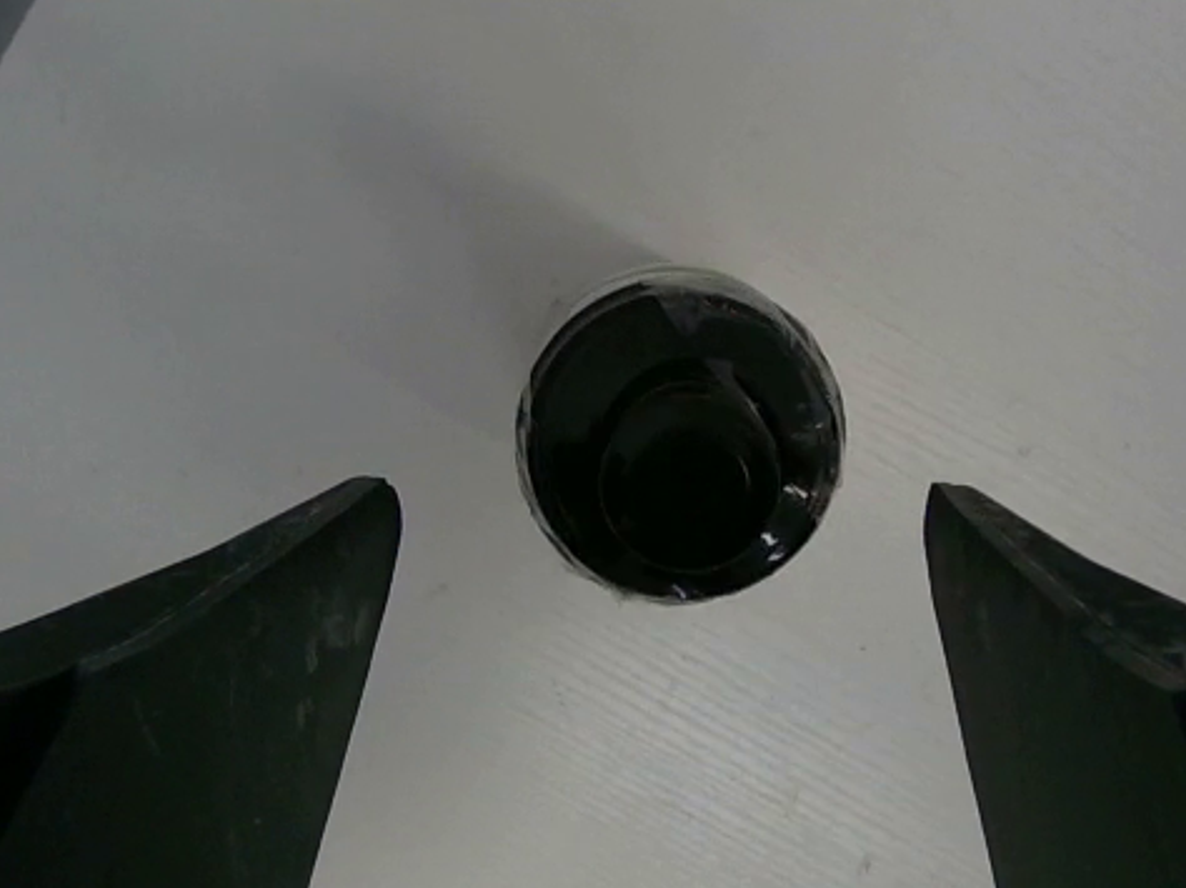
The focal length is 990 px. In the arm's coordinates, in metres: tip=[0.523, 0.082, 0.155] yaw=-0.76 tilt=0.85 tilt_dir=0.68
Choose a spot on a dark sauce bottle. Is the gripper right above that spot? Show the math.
Dark sauce bottle: pixel (679, 421)
Where the gripper would land: (656, 502)
Offset right in the image ≈ 0.001 m
Offset up in the image ≈ 0.013 m
Image right, in the arm's axes = (cos(yaw), sin(yaw)) = (cos(-0.76), sin(-0.76)) = (0.725, -0.689)
Image up, in the arm's axes = (-sin(yaw), cos(yaw)) = (0.689, 0.725)
Move = offset right × image right + offset up × image up = 0.001 × (0.725, -0.689) + 0.013 × (0.689, 0.725) = (0.010, 0.009) m
Goal = tip + move = (0.523, 0.082) + (0.010, 0.009) = (0.533, 0.091) m
Distance to move = √(0.010² + 0.009²) = 0.013 m
Lined up (within 0.02 m)? 0.013 < 0.02, so yes
